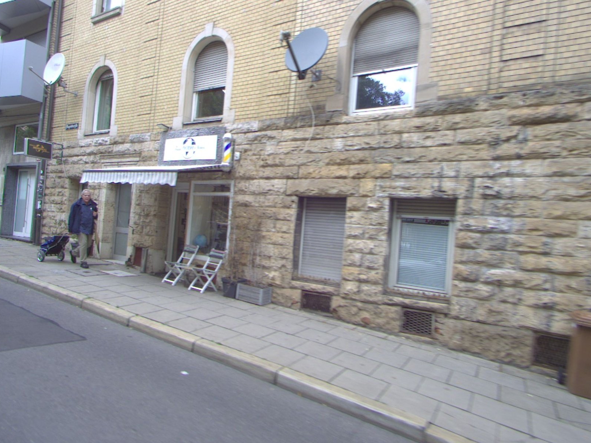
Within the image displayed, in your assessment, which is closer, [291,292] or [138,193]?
[291,292]

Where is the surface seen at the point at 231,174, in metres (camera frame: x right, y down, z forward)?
(-1.33, -0.94, 7.55)

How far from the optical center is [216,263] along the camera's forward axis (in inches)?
304

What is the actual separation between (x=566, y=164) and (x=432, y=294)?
249 cm

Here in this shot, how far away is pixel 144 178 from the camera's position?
676 centimetres

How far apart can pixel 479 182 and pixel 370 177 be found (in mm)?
1615

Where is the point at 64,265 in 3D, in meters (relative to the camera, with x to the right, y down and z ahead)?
(-5.41, 1.00, 8.36)

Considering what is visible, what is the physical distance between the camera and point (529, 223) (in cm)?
502

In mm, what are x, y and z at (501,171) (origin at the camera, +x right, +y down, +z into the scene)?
(2869, -669, 5179)

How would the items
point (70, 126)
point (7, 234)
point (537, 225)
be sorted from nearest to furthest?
point (537, 225)
point (70, 126)
point (7, 234)

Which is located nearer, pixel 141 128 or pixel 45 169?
pixel 141 128

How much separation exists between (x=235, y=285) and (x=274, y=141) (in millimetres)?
2759

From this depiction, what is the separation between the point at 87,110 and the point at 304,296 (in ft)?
28.4

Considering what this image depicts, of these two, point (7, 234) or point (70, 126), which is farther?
point (7, 234)

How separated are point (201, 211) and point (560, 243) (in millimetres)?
6756

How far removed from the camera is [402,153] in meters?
5.89

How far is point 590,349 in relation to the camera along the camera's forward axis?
4.18 m

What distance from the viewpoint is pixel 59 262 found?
878 cm

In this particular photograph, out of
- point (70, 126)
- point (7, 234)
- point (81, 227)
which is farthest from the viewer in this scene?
point (7, 234)

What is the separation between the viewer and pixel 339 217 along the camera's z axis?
6.72 metres

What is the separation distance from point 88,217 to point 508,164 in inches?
335

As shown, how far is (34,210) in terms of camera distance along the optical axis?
37.4ft

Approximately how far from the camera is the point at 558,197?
4.86 m
